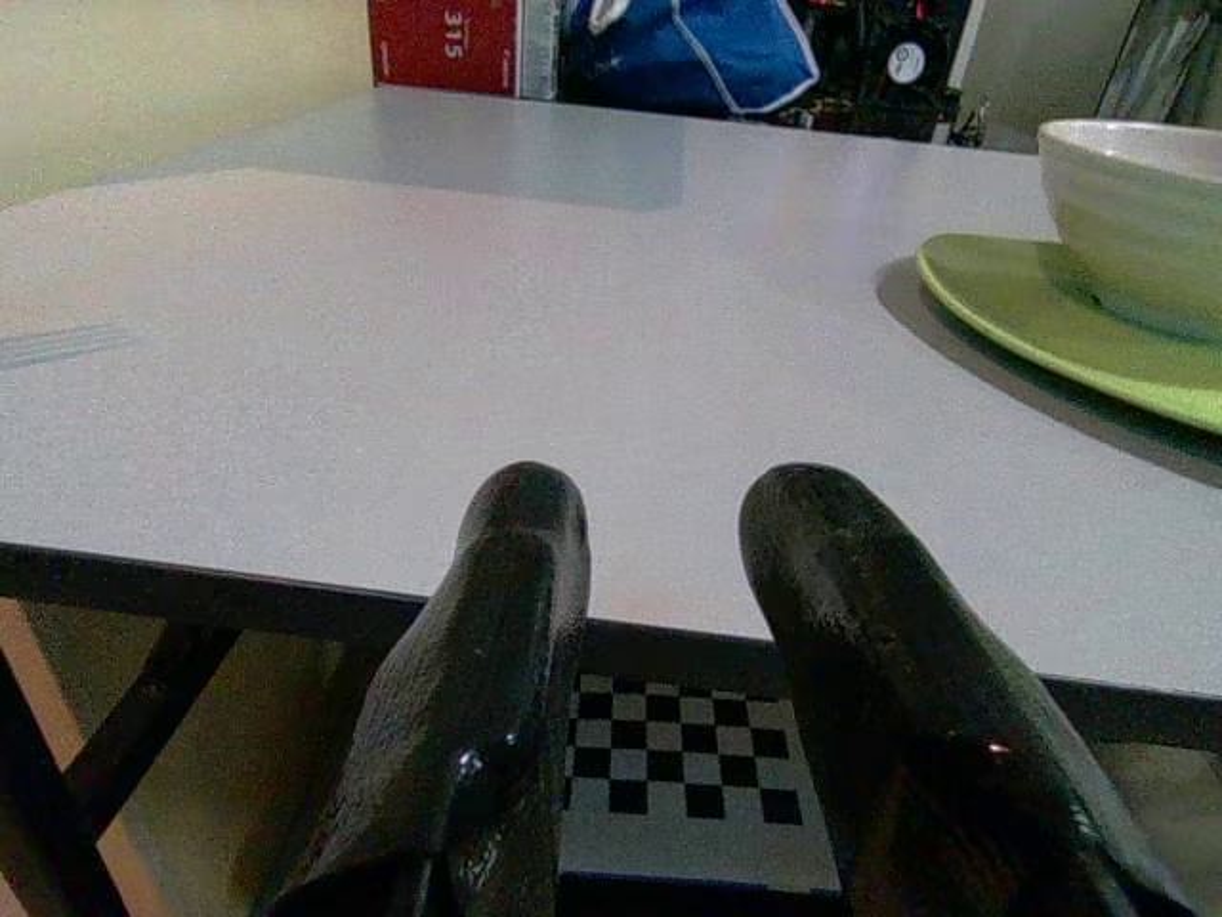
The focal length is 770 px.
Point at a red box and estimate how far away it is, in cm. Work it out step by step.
Position in the image: (430, 42)
Endpoints: (373, 47), (516, 47)
Size in pixels = 516 - 373 = 143 px
Physical size ≈ 14.4 cm
Depth = focal length × physical size / size in pixels = 770 × 14.4 / 143 = 77.5 cm
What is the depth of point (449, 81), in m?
0.767
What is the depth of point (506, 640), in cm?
6.5
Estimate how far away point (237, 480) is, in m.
0.193
